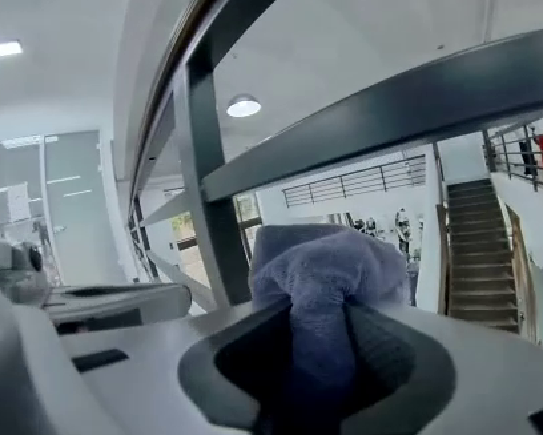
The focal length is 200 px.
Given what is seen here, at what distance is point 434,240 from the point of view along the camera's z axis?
248.5cm

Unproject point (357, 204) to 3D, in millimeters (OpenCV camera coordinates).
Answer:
(2924, -433, 6444)

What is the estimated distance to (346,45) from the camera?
323.4cm

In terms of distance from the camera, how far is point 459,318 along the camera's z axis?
2.317 metres

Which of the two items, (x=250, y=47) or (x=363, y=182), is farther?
(x=363, y=182)

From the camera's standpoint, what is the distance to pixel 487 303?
2.058 meters

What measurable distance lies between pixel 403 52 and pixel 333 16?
2.418m

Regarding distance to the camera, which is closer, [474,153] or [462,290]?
[462,290]

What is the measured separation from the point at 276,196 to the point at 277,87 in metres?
4.928

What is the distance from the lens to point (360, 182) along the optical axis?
6303 mm

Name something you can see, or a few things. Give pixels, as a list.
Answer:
- cloth [322, 289]

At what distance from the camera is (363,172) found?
6.118m

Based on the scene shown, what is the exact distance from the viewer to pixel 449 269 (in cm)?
295.1

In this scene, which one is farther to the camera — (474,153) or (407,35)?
(474,153)

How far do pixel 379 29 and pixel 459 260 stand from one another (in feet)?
16.544

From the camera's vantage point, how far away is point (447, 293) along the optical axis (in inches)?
109.20

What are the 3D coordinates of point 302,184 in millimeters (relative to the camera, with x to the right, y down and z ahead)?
(1286, -1395, 8271)

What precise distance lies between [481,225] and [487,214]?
33.0cm
